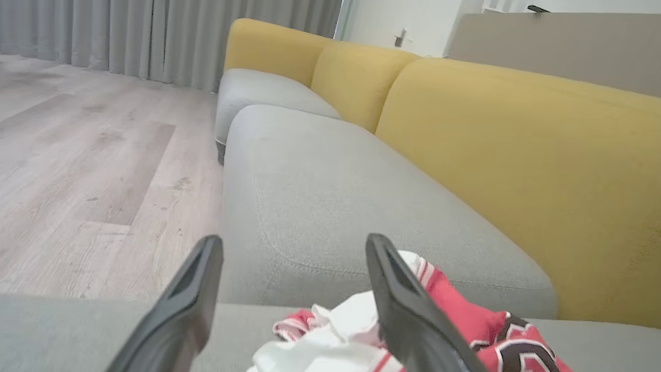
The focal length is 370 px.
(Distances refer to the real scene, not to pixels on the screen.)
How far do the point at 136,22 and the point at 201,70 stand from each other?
24.56 inches

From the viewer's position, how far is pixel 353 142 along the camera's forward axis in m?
1.11

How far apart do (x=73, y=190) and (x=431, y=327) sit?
1351 millimetres

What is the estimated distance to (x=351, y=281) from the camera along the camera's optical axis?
51.0 centimetres

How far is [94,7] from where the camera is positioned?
282.7 cm

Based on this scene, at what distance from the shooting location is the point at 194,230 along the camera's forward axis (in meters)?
1.09

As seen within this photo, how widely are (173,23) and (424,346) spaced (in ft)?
11.66

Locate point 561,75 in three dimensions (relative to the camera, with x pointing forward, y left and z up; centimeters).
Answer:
(120.0, -69.8, 33.4)

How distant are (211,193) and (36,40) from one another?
8.797ft

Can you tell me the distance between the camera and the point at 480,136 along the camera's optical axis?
3.303ft

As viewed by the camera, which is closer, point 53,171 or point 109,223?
point 109,223

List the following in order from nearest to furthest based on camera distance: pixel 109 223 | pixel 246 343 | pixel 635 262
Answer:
pixel 246 343, pixel 635 262, pixel 109 223

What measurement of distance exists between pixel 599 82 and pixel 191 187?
1.33 meters

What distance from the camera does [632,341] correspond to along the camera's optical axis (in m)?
0.48

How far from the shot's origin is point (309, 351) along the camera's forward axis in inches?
9.14

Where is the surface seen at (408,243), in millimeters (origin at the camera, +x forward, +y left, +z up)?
(598, -124, -93)

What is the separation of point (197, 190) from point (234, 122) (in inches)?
11.88

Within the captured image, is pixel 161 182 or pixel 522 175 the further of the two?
pixel 161 182

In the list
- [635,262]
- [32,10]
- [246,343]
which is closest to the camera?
[246,343]

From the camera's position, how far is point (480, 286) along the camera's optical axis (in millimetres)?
585

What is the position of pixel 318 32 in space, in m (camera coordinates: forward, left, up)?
(3.421, 0.117, 1.380)

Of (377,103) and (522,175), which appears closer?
(522,175)

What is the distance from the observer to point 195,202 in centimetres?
126.8
